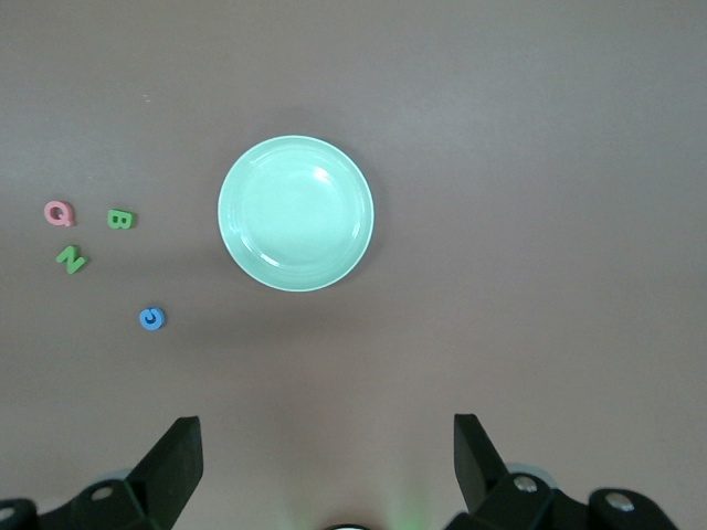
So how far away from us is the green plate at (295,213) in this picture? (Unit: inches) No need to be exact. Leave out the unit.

22

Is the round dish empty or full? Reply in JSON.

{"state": "empty"}

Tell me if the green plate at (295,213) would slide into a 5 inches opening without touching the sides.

No.

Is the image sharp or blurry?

Mostly sharp

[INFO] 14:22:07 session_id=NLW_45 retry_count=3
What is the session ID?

NLW_45

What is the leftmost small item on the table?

It is a pink letter Q.

